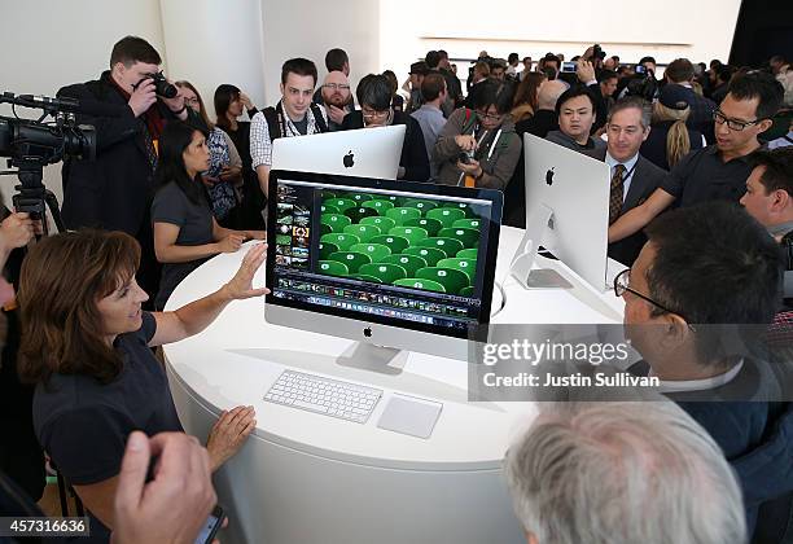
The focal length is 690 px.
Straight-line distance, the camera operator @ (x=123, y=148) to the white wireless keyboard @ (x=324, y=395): 2.04 metres.
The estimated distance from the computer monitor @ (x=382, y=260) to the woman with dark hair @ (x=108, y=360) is 0.69 metres.
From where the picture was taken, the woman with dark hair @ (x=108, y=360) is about 1.54 metres away.
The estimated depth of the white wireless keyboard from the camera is 1.74 metres.
